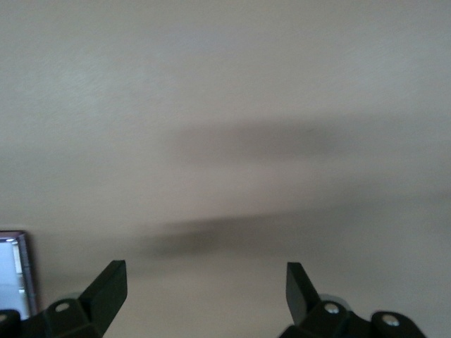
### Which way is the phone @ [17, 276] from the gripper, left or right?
left

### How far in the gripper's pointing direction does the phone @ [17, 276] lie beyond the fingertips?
approx. 4.6 centimeters

